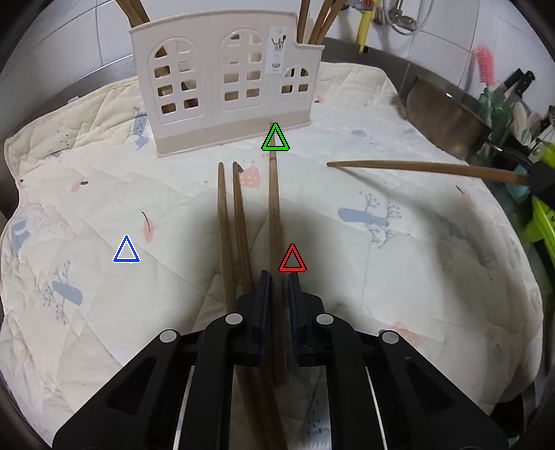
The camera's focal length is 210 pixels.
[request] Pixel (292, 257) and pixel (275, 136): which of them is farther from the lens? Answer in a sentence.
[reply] Of pixel (292, 257) and pixel (275, 136), the one farther from the camera is pixel (275, 136).
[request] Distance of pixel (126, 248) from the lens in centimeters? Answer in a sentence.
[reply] The estimated depth of pixel (126, 248) from the camera is 13.1 centimeters.
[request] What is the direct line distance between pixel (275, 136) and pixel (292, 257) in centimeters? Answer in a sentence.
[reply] Pixel (275, 136) and pixel (292, 257) are 14.8 centimeters apart.
